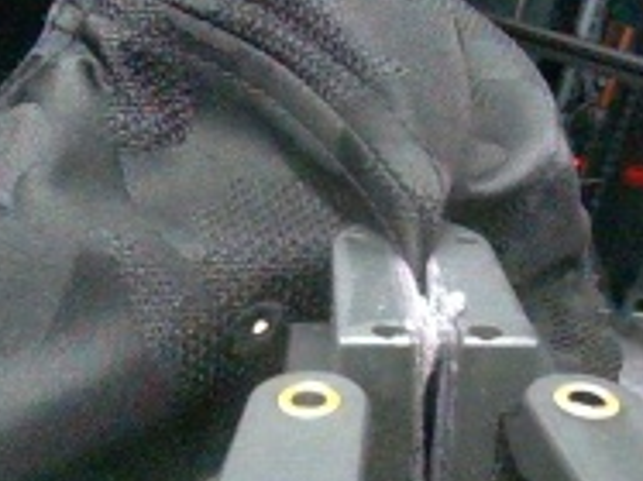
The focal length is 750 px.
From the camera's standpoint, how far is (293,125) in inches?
4.74

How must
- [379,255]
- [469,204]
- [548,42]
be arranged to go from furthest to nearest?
[548,42]
[469,204]
[379,255]

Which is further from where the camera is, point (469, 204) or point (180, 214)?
point (469, 204)

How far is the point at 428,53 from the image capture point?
0.142m

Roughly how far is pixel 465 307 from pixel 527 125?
0.079 m

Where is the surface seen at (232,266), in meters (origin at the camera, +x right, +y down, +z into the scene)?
(-0.013, 0.004, 0.109)

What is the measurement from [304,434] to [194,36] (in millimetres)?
75

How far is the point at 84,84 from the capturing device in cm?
12.3

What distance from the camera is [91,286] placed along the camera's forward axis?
0.103 metres

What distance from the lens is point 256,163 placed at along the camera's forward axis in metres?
0.121

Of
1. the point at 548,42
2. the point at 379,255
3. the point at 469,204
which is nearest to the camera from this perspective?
the point at 379,255

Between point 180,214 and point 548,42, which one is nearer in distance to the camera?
point 180,214

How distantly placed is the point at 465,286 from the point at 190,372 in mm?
40

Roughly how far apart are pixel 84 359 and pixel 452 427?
49 mm

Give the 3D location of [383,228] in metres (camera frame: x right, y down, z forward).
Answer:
(0.010, -0.002, 0.117)

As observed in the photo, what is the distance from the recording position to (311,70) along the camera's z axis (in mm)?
120

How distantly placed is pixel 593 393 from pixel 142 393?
58 mm

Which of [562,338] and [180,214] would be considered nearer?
[180,214]

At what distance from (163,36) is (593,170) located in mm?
2187

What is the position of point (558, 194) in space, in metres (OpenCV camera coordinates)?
(0.049, -0.009, 0.153)

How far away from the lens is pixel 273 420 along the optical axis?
0.071 m

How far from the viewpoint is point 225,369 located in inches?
4.39

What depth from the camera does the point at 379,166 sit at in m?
0.116
